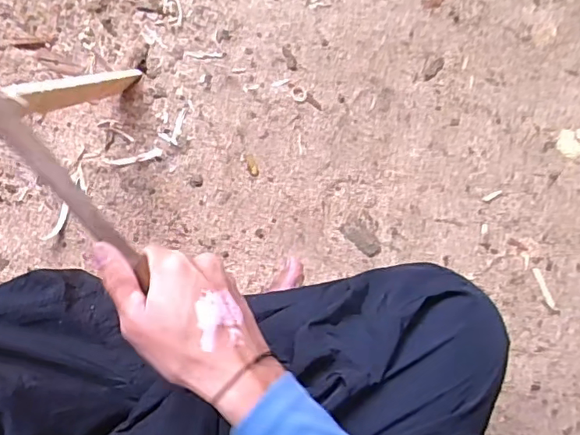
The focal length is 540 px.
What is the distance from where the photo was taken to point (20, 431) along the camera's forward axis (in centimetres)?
41.8

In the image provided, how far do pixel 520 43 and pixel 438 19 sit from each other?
0.387 feet

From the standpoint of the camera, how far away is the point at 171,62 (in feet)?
2.11

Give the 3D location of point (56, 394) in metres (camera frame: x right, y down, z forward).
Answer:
(-0.210, 0.160, 0.443)

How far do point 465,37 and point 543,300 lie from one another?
0.35m

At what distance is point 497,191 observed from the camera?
2.491 ft

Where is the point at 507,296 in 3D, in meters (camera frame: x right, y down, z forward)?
(0.260, 0.102, 0.731)

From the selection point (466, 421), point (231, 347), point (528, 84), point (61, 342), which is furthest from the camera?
point (528, 84)

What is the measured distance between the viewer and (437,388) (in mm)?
424

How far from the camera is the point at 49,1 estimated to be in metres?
0.64

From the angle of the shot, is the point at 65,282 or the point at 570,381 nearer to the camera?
the point at 65,282

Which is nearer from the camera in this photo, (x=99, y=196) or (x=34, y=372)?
(x=34, y=372)

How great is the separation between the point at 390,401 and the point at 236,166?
33.1 cm

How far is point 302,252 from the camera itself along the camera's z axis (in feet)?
2.14

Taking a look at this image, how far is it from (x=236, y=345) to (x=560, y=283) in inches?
21.44

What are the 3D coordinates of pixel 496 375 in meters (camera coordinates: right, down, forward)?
(0.159, 0.128, 0.460)

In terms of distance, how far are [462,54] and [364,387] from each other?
1.729ft

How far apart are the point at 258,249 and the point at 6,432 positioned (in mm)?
335

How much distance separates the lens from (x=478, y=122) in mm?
769

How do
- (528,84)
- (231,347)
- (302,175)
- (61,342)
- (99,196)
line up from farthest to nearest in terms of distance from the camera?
(528,84) > (302,175) > (99,196) > (61,342) > (231,347)

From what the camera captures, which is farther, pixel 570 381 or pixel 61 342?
pixel 570 381

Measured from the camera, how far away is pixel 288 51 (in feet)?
2.29

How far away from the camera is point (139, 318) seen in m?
0.34
